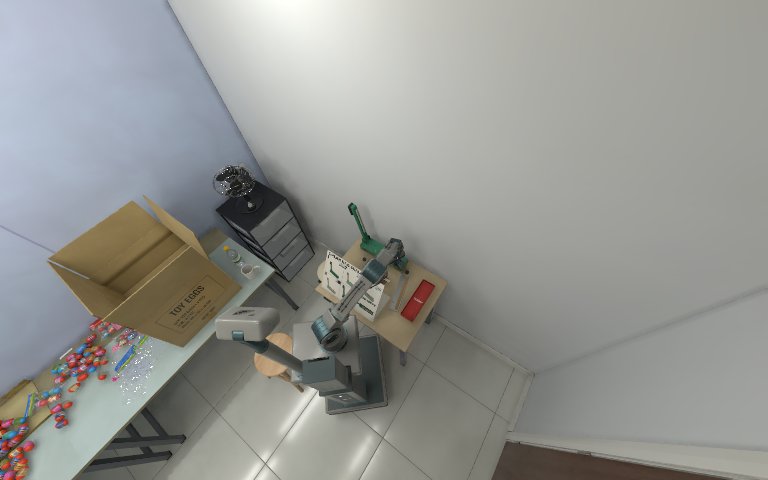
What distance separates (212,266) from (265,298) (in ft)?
3.734

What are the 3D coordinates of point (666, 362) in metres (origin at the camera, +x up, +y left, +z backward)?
(-0.426, -0.982, -0.988)

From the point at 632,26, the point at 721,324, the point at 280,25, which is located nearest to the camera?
the point at 632,26

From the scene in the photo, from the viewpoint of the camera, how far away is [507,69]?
767mm

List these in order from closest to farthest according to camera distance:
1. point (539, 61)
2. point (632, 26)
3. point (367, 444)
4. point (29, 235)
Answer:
point (632, 26) < point (539, 61) < point (29, 235) < point (367, 444)

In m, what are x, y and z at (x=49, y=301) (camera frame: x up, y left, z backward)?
(-0.346, 1.882, -1.599)

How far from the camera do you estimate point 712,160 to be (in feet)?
2.155

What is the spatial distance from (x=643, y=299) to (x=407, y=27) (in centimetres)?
125.6

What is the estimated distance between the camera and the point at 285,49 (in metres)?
1.201

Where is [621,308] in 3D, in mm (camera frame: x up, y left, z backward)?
(-279, -967, -1157)

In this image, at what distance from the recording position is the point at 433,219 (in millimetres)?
1469

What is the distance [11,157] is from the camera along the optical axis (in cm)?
125.0

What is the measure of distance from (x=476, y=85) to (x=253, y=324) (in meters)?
0.973

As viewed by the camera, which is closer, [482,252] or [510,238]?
[510,238]

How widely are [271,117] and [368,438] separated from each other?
227.5 centimetres

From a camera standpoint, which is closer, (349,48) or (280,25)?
(349,48)

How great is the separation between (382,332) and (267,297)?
4.953ft

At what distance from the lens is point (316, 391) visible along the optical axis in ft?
7.414

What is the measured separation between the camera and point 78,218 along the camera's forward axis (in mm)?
1537

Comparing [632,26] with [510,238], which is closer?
[632,26]

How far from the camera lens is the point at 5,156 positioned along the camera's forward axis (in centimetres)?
123.5

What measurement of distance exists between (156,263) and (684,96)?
2579 mm

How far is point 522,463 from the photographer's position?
1606 millimetres
